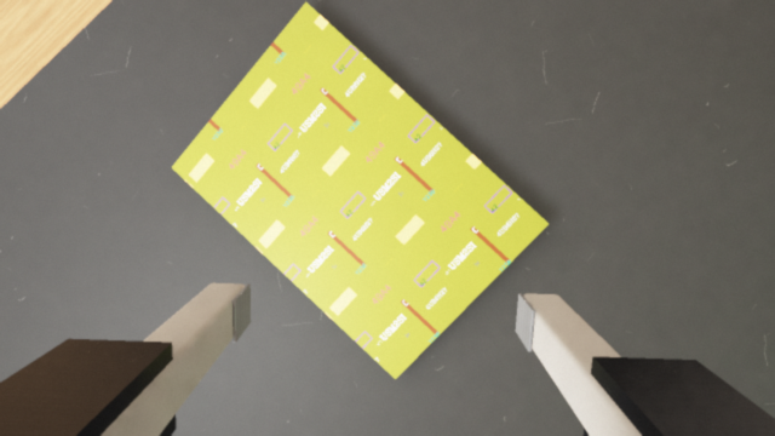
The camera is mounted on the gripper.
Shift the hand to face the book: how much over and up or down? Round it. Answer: left: 0.02 m, up: 0.01 m
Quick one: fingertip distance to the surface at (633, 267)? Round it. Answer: approximately 0.26 m
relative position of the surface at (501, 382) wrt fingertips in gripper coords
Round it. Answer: right: 0.09 m, down: 0.13 m, forward: 0.18 m
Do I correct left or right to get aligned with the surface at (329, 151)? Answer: left
